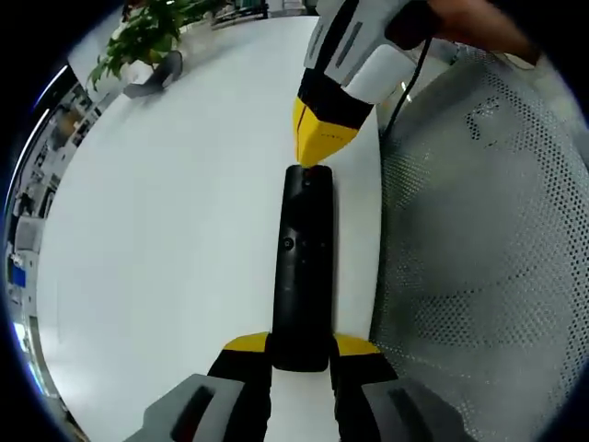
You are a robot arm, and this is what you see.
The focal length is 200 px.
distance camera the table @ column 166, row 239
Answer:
Approx. 15.2 cm.
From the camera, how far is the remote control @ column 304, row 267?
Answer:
Approx. 11.8 cm.
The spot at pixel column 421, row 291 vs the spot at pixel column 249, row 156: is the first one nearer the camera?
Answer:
Yep.
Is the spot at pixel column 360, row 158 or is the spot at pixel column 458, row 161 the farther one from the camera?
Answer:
The spot at pixel column 360, row 158.
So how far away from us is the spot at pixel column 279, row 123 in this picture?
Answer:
Approx. 18.9 cm.
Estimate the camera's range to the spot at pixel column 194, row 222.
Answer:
Approx. 15.6 cm.
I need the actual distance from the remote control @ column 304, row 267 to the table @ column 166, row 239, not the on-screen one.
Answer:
Approx. 13.7 cm.
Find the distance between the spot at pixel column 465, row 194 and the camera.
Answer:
Approx. 9.9 cm.
